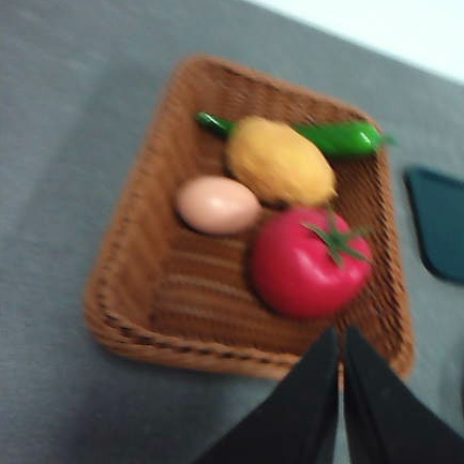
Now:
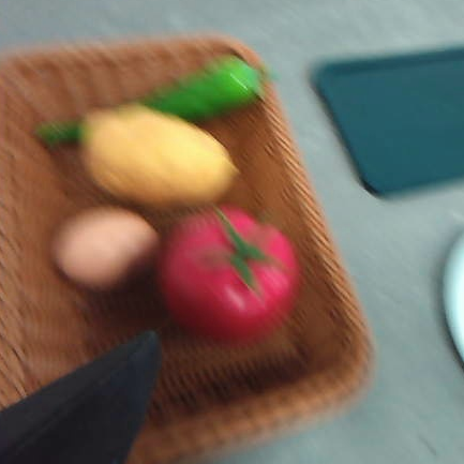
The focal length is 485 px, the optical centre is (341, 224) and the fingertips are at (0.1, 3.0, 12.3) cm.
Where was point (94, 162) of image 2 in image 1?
[238, 144]
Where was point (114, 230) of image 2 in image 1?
[233, 194]
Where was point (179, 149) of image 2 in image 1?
[306, 160]
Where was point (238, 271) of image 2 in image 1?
[329, 250]
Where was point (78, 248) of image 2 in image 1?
[198, 197]
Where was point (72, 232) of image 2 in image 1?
[197, 185]
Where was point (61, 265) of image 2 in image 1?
[178, 205]
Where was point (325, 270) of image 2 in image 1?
[389, 286]
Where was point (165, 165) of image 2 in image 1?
[291, 166]
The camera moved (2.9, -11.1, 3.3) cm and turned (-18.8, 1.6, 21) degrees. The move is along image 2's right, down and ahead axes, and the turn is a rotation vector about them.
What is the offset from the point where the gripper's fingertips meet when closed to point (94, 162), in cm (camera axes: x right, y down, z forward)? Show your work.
Same point in image 1: (238, 144)
Lens distortion: small
With the camera's turn undone = (238, 144) rotated by (18.8, -1.6, -21) degrees = (157, 20)
Shift in y = 20 - 162 = -142 px
Pixels from centre = 20 - 224 = -204 px
Depth = (focal length × move down - pixels from centre × move ahead) / shift = (485 × (-11.1) - (-204) × 3.3) / (-142) = (-5383.5 - (-673.2)) / (-142) = -4710.3 / (-142) = 33.2 cm
Right of the camera ≈ -16.7 cm
Down from the camera ≈ -4.2 cm
From the fingertips = (right, down, depth) - fingertips = (-16.7, -4.2, 33.2) - (0.1, 3.0, 12.3) = (-16.8, -7.2, 20.9) cm
Would the fingertips close on that exact spot? no
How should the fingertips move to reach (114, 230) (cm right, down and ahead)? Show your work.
Same point in image 1: (233, 194)
Lens distortion: small
With the camera's turn undone = (233, 194) rotated by (18.8, -1.6, -21) degrees = (177, 76)
Shift in y = 76 - 230 = -154 px
Pixels from centre = 76 - 224 = -148 px
Depth = (focal length × move down - pixels from centre × move ahead) / shift = (485 × (-11.1) - (-148) × 3.3) / (-154) = (-5383.5 - (-488.4)) / (-154) = -4895.1 / (-154) = 31.8 cm
Right of the camera = (x - centre x) × depth / focal length = (114 - 341) × 31.8 / 485 = -14.9 cm
Down from the camera = (y - centre y) × depth / focal length = (230 - 224) × 31.8 / 485 = 0.4 cm
From the fingertips = (right, down, depth) - fingertips = (-14.9, 0.4, 31.8) - (0.1, 3.0, 12.3) = (-15.0, -2.6, 19.5) cm
Would the fingertips close on that exact spot? no
